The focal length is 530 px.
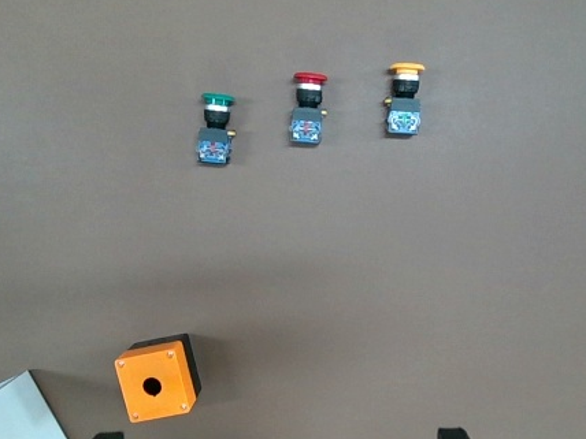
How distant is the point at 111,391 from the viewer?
671mm

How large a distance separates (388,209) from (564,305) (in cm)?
24.8

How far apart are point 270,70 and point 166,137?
0.146 m

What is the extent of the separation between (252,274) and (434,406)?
284mm

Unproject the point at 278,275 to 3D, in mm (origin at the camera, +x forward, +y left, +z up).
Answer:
(646, 17, -69)

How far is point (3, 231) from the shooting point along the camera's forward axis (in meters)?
0.661

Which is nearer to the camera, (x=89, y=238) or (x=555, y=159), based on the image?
(x=555, y=159)

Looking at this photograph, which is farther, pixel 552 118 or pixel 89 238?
pixel 89 238

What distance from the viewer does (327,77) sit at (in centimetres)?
62.2

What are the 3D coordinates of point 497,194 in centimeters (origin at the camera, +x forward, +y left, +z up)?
(62.1, -24.3, 2.9)

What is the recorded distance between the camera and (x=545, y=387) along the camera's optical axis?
0.638m

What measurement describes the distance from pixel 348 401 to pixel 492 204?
0.987 feet

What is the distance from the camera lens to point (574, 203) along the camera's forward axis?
0.616 metres

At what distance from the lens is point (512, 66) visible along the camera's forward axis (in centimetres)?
60.7

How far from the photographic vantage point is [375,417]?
0.655 metres

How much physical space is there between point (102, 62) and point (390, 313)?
45.5 centimetres

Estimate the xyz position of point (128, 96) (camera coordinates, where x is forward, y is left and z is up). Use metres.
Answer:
(0.637, 0.193, 0.144)

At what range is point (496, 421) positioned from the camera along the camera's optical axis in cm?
64.6

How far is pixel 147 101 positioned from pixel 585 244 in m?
0.549

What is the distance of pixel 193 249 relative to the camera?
649mm
